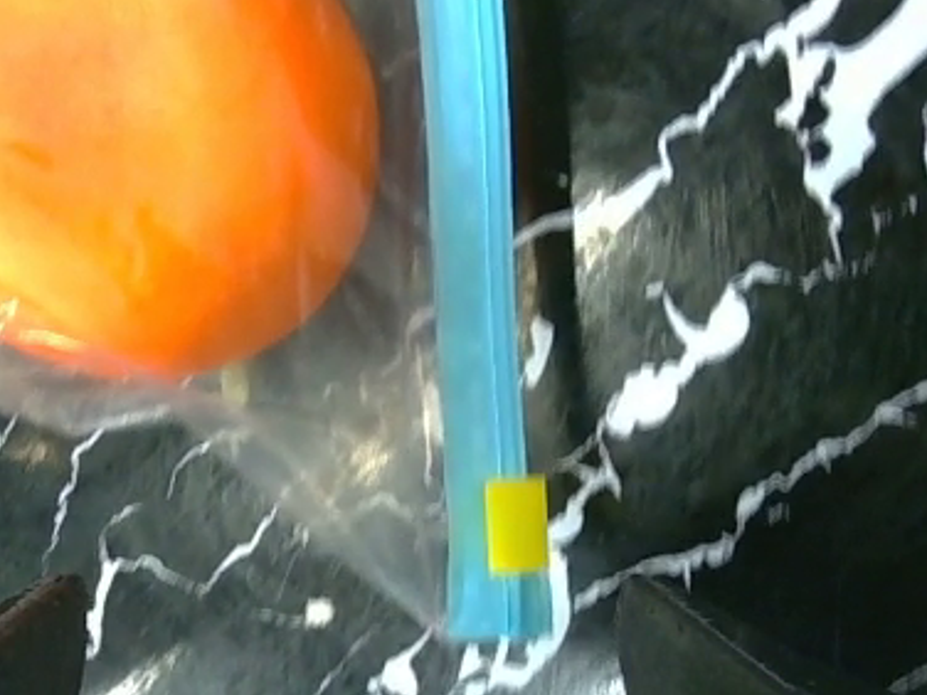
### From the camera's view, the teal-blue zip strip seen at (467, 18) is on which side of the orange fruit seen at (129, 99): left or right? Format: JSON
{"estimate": "right"}

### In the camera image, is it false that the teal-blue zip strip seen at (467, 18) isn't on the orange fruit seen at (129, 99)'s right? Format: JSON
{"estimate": "yes"}

